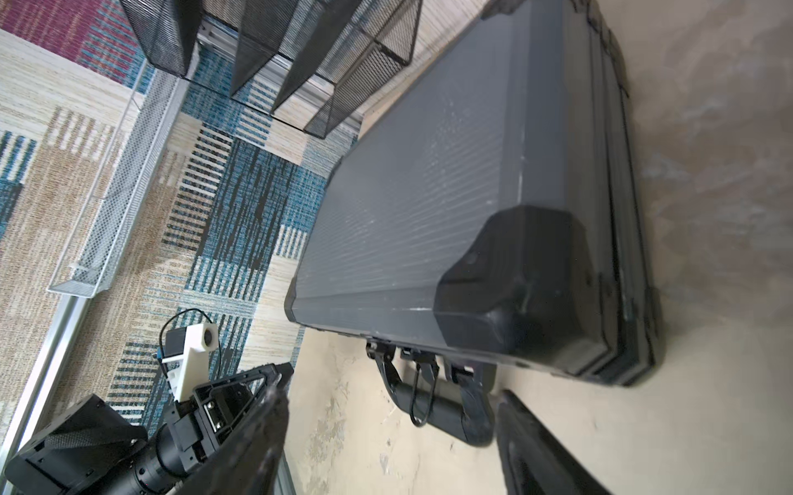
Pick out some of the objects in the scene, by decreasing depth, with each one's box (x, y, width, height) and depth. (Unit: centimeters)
- patterned rug: [0, 0, 484, 434]; 61.0 cm
- white metal mesh tray: [48, 62, 141, 236]; 47.4 cm

